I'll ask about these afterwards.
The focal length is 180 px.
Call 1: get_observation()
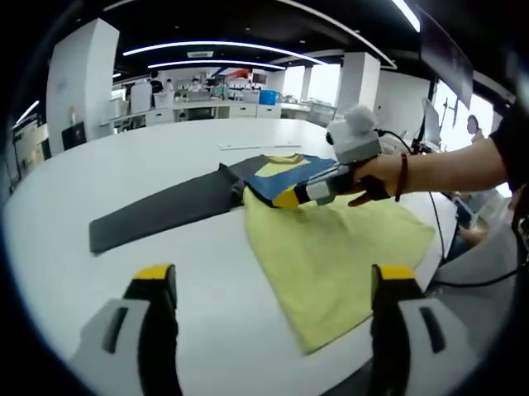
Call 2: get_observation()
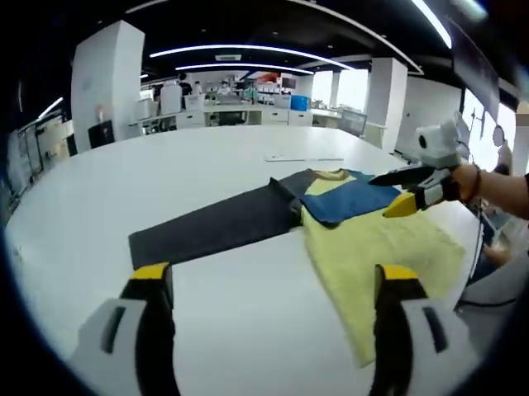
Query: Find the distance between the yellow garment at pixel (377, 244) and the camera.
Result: 25.0 centimetres.
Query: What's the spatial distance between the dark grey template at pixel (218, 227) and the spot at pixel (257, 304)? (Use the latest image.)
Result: 14.2 centimetres.
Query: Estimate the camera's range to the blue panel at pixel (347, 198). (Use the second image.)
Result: 36.4 centimetres.
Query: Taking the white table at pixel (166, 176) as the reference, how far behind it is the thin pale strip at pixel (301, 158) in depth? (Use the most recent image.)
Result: 15.7 centimetres.
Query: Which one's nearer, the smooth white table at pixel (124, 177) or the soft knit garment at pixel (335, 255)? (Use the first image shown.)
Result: The soft knit garment.
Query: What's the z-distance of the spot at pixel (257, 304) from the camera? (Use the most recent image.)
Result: 16.7 centimetres.
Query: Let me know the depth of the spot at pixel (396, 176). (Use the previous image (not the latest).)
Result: 19.1 centimetres.
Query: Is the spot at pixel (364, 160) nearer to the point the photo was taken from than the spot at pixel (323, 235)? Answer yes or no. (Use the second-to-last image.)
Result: Yes.
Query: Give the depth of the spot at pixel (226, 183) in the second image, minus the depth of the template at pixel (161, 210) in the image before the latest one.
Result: 14.6 centimetres.
